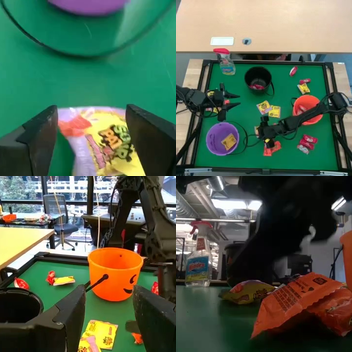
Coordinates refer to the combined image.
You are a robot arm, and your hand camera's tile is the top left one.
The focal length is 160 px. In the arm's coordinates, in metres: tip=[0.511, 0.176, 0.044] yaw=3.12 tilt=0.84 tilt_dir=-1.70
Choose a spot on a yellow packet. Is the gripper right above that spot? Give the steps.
Yellow packet: at (91, 120)
Spot straight below the gripper: (84, 123)
Error right in the image: about 0.007 m
Error up in the image: about 0.003 m
Image right, in the arm's axes = (cos(yaw), sin(yaw)) = (cos(3.12), sin(3.12)) = (-1.000, 0.022)
Image up, in the arm's axes = (-sin(yaw), cos(yaw)) = (-0.022, -1.000)
Move = error right * image right + error up * image up = 0.007 * (-1.000, 0.022) + 0.003 * (-0.022, -1.000) = (-0.007, -0.003) m
Goal = tip + move = (0.511, 0.176) + (-0.007, -0.003) = (0.504, 0.173) m
Length of the move = sqrt((-0.007)^2 + (-0.003)^2) = 0.008 m
Lined up (within 0.02 m)? 0.008 < 0.02, so yes
